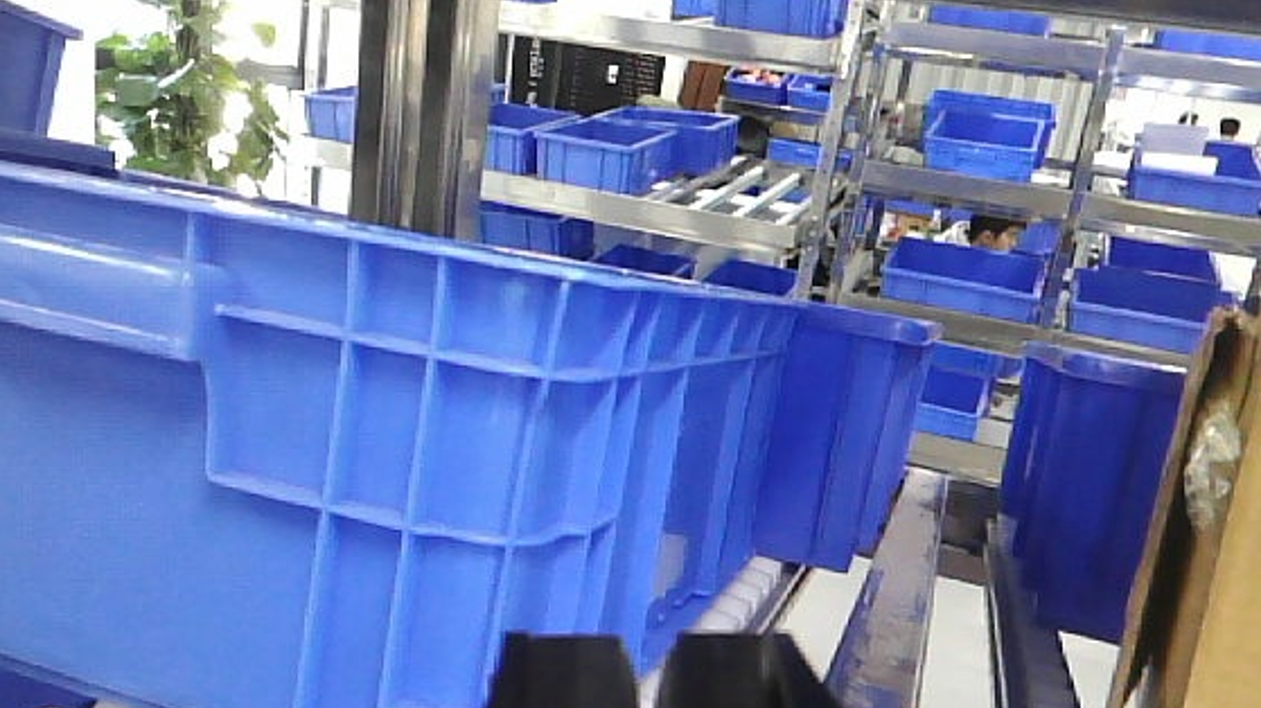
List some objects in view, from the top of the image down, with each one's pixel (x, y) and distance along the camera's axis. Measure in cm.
- large blue plastic bin: [853, 379], 70.4 cm
- large blue plastic bin: [1090, 436], 68.6 cm

